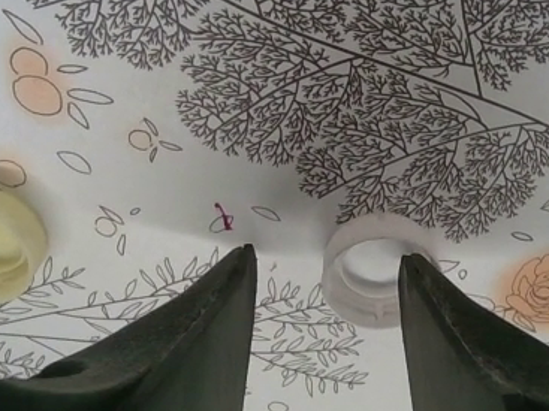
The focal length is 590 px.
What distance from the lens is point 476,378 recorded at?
69mm

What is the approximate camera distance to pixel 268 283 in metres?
0.164

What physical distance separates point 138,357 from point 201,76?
2.78 inches

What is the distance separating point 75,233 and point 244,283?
0.056m

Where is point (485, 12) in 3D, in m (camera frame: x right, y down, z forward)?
(0.044, -0.041, 0.118)

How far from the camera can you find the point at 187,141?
142 millimetres

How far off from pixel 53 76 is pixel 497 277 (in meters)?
0.122

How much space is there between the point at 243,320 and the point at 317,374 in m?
0.065

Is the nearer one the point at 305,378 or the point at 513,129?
the point at 513,129

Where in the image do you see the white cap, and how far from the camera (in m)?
[365, 272], 0.158 m

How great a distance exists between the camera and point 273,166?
0.144 m

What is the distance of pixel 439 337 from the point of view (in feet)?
0.303

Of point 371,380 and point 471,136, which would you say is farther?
point 371,380

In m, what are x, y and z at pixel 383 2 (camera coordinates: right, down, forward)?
(0.023, -0.042, 0.120)

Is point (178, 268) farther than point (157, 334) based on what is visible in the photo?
Yes

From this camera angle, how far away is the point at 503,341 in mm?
86

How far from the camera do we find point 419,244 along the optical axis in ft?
0.496

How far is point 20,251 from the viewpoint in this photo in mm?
160
